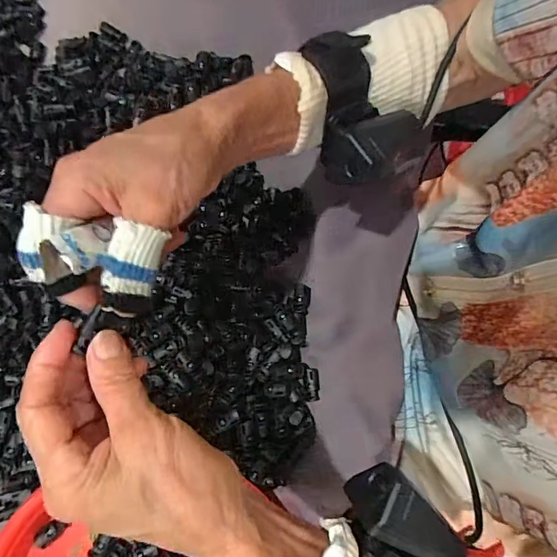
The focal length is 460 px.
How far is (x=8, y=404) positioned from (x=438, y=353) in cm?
34.4

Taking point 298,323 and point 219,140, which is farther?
point 298,323

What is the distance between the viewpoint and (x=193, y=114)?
23.4cm

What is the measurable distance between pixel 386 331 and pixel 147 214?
233mm

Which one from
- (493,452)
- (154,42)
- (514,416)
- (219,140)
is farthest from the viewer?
(154,42)

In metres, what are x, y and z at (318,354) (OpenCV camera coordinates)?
(0.033, 0.065, 0.393)

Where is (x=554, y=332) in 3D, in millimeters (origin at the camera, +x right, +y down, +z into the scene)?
(153, 31, 270)

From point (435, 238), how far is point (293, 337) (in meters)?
0.142

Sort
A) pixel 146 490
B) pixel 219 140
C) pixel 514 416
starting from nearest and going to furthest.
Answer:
pixel 146 490 < pixel 219 140 < pixel 514 416

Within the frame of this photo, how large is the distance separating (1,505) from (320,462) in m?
0.265

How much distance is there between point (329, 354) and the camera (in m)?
0.388

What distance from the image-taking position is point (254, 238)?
0.413m

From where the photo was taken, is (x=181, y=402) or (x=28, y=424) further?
(x=181, y=402)

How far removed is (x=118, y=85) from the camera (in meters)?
0.419

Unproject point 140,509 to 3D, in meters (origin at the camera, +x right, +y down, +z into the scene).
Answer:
(-0.057, 0.095, 0.182)

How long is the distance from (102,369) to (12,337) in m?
0.225

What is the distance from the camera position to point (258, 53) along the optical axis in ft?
4.130

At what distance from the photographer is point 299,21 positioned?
1277 millimetres

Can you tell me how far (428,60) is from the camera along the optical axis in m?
0.314

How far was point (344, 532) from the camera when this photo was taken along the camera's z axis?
23.7 centimetres

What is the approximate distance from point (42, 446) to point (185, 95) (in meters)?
0.336

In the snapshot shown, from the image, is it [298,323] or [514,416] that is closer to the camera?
[514,416]

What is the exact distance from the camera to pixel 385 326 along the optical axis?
0.376 metres
